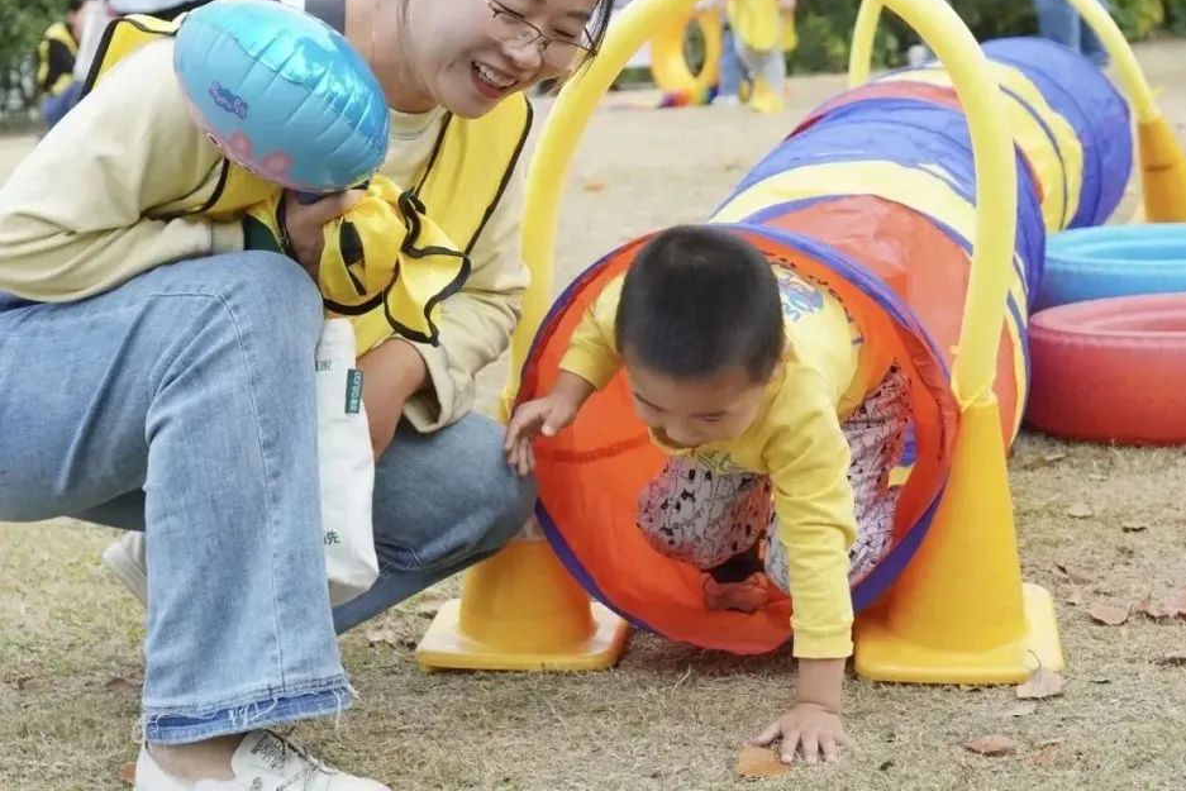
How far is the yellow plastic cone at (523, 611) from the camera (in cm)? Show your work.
Opposite edges: (425, 631), (630, 631)
Actual size ≈ 34.5 cm
Size in the image = 630 - 425 = 205 px
Focal length ≈ 1870 px
Distance = focal length · actual size / size in the image = 1870 · 34.5 / 205 = 314.7 cm
